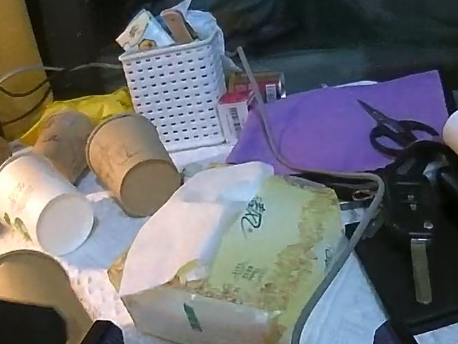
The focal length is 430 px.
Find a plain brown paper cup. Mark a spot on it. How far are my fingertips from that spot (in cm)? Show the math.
Where the fingertips would meet: at (251, 328), depth ≈ 12.9 cm
Plain brown paper cup: at (128, 156), depth ≈ 33.6 cm
Forward = object depth - fingertip depth = 33.6 - 12.9 = 20.7 cm
Right of the fingertips ≈ -9.8 cm
Down from the fingertips ≈ -8.1 cm
Straight-line distance = √(forward² + right² + down²) = √(20.7² + (-9.8)² + (-8.1)²) = 24.3 cm
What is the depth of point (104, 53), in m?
0.545
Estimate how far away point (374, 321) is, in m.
0.223
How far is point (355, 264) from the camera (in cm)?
26.2
